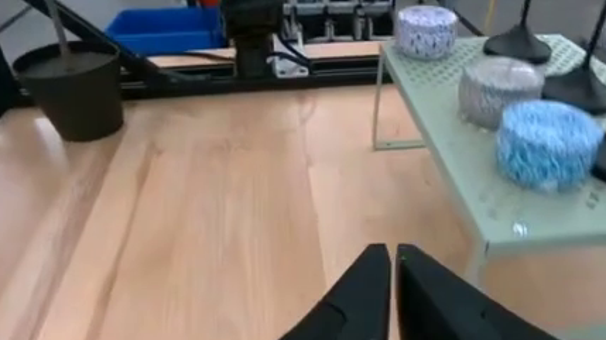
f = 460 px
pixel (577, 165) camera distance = 26.2 centimeters
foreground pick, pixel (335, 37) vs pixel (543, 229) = Pixel (543, 229)
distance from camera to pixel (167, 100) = 70.5 centimeters
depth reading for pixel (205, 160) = 57.2 centimeters
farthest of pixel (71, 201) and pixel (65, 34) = Pixel (65, 34)
